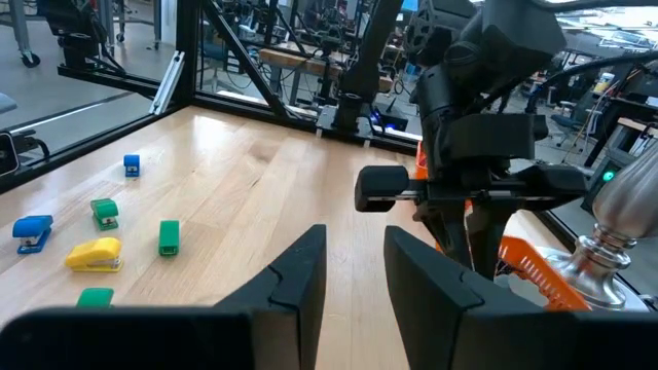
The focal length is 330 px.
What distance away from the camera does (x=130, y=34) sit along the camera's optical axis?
11.446 feet

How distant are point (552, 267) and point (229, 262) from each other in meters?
0.329

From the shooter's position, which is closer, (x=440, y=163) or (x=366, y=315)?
(x=440, y=163)

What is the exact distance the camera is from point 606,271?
0.340m

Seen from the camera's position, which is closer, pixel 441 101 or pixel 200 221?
pixel 441 101

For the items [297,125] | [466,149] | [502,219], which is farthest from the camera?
[297,125]

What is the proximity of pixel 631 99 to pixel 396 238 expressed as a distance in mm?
4265

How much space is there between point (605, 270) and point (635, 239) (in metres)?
0.042

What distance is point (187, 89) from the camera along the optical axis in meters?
0.713

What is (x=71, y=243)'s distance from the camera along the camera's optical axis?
30.2 centimetres

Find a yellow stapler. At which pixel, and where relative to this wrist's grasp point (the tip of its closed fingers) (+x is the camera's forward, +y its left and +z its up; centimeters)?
[96, 253], offset (16.1, 20.0, -3.8)

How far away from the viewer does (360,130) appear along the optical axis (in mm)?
737

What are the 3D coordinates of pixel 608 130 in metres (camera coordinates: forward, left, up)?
(3.446, -2.944, 0.572)

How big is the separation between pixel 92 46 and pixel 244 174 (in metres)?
0.515

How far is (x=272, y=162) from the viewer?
0.552 metres

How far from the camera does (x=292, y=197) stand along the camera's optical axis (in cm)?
46.1

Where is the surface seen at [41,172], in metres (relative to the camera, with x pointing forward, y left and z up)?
(0.389, 0.338, 0.015)

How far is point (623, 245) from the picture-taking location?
327 millimetres
